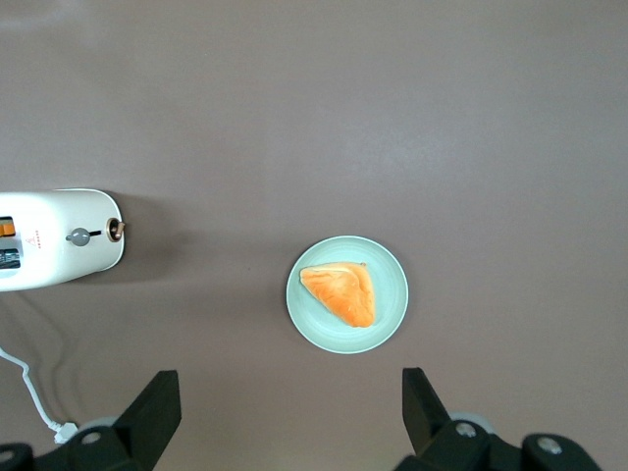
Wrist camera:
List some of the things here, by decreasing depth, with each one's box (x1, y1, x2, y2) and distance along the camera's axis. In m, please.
- light green plate: [287, 236, 408, 354], 0.644 m
- bread slice: [300, 262, 376, 327], 0.598 m

